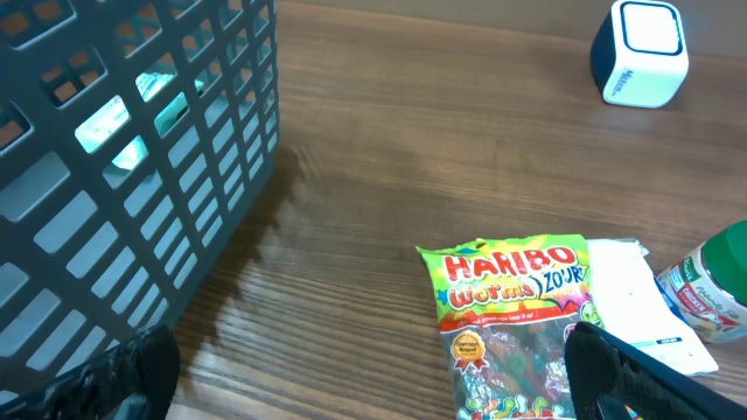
tool tip to the grey basket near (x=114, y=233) along axis: 3.7 inches.
fingertip plane to the green-lidded jar: 6.1 inches.
the green-lidded jar lateral offset from jaws: Right: 9.6 inches.
the grey basket lateral offset from jaws: Left: 5.1 inches.
